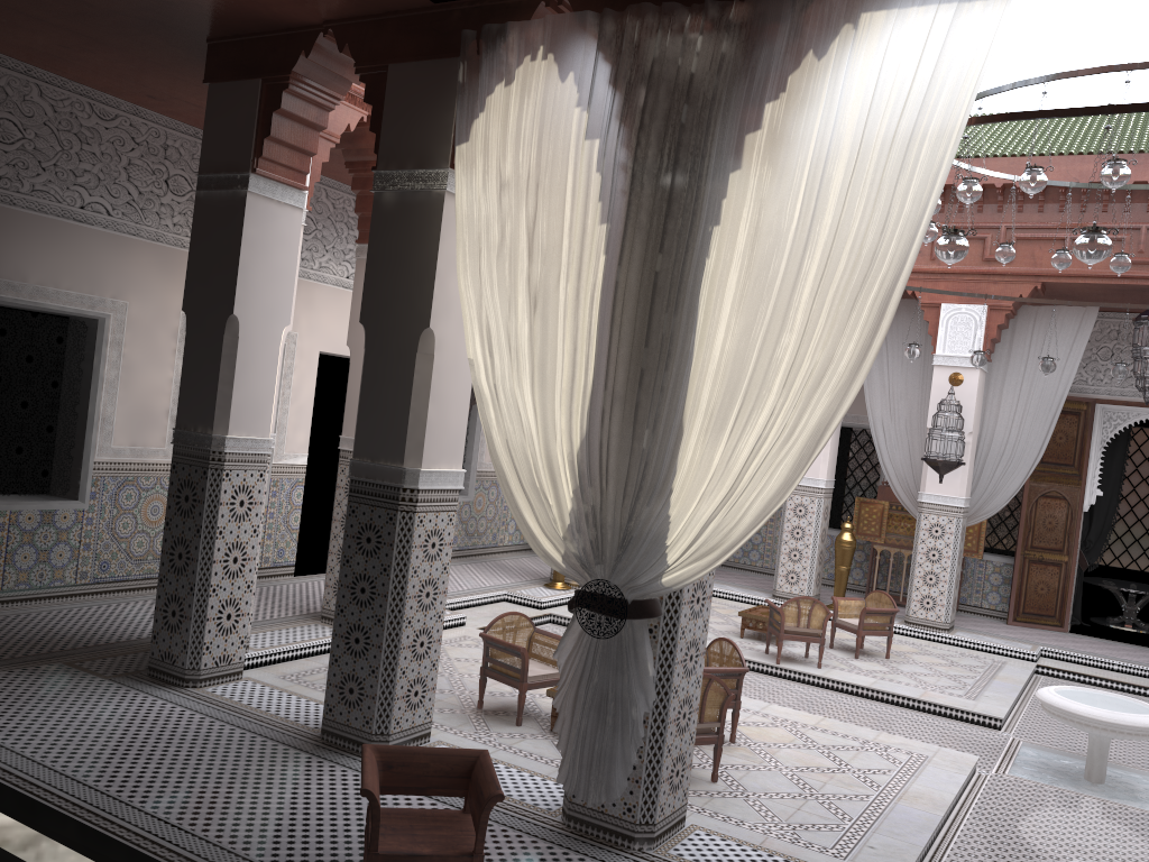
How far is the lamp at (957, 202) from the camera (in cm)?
241.3
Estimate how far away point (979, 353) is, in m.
4.793
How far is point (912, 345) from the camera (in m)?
4.816
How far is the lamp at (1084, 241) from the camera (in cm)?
222.9
